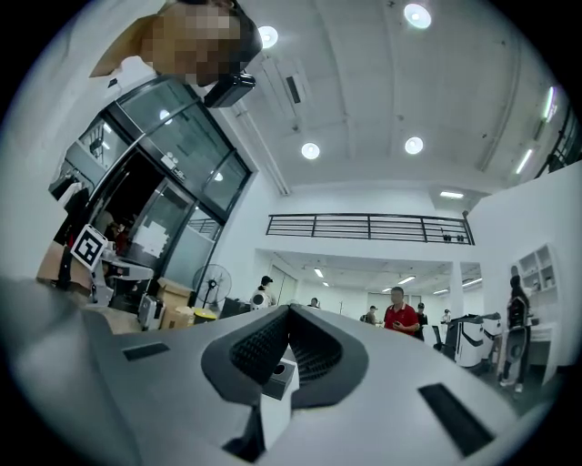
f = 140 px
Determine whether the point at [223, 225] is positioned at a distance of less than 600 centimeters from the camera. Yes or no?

yes

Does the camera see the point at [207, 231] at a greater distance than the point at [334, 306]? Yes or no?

no

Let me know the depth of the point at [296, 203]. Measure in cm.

478

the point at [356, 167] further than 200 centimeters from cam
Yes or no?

yes

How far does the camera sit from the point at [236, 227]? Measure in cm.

349

